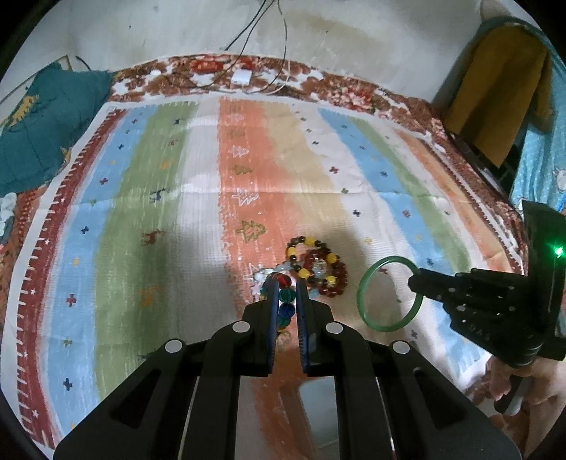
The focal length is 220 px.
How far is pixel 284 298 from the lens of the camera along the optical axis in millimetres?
128

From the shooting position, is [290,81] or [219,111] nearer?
[219,111]

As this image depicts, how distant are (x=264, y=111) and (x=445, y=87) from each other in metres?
1.305

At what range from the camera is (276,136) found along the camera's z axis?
0.476 meters

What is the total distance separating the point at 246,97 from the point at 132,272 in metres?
0.599

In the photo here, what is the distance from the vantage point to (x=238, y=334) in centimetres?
7.2

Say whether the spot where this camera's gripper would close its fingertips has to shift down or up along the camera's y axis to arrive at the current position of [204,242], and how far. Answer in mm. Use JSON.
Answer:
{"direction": "up", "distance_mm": 23}

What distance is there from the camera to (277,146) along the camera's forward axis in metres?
0.452

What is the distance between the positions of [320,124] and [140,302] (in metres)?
0.607

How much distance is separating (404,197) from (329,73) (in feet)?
2.495

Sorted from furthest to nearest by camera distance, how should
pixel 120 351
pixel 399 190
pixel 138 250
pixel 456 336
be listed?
pixel 399 190 > pixel 456 336 > pixel 138 250 > pixel 120 351

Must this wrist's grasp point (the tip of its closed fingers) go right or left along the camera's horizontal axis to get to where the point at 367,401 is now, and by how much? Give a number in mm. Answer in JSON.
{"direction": "right", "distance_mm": 22}

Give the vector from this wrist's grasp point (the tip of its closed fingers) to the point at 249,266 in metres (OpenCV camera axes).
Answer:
(-0.047, 0.007, 0.143)

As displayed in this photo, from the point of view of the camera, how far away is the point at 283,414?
0.569 ft

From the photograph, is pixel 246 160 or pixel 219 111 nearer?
pixel 246 160

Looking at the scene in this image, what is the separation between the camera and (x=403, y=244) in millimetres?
362

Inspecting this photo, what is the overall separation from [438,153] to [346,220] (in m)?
0.823

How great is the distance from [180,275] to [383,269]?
0.297 m

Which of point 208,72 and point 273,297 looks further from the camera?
point 208,72

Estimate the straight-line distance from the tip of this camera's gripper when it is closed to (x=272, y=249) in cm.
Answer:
16.7

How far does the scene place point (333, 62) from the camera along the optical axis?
0.792 metres

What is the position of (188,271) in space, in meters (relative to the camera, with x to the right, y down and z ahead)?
(-0.123, 0.047, 0.247)

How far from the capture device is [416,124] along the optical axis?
0.859m

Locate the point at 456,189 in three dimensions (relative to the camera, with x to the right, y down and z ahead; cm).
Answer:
(63.2, -16.4, 61.4)

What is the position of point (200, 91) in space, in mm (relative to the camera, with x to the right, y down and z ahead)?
(-281, -462, 556)

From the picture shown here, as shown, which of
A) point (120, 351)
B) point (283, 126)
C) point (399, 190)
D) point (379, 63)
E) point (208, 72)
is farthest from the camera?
point (379, 63)

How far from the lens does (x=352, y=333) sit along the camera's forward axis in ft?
0.250
